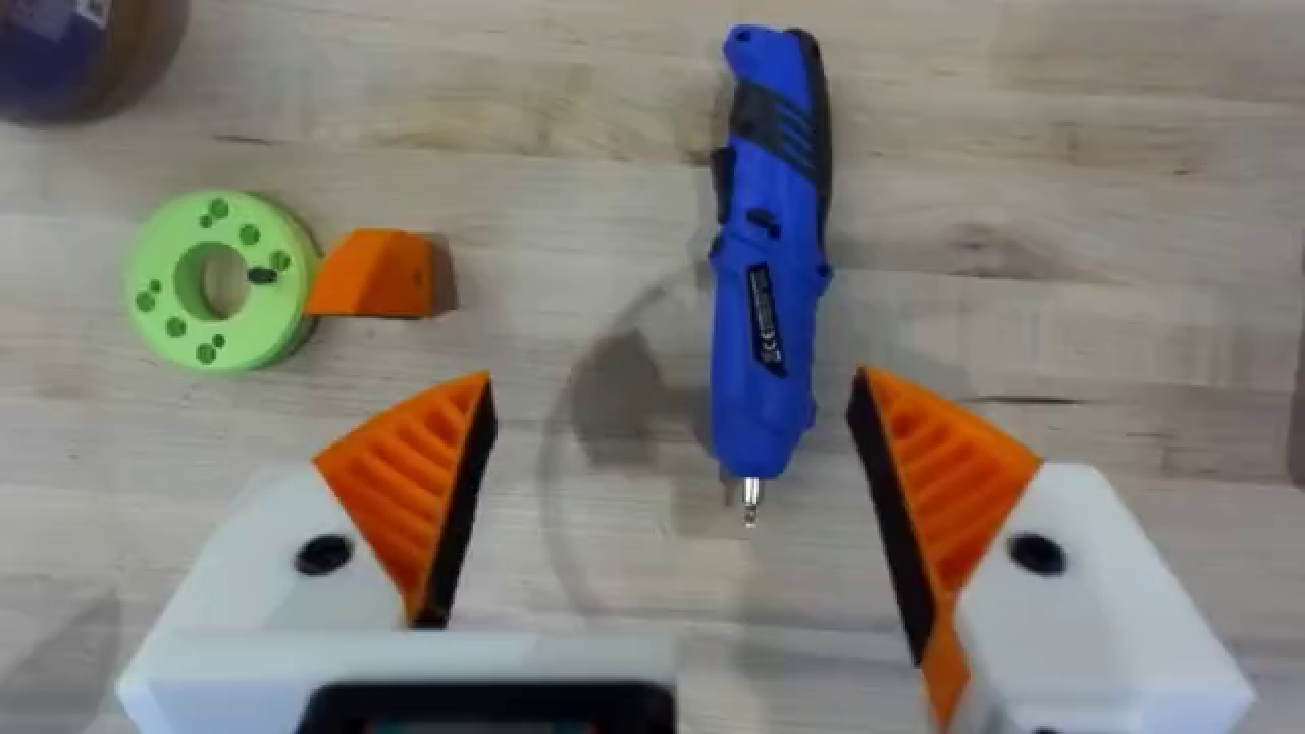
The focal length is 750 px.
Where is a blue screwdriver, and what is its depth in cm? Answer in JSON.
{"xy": [765, 266], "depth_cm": 32.4}
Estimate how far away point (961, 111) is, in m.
0.360
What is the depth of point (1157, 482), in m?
0.365
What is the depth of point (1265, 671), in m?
0.367
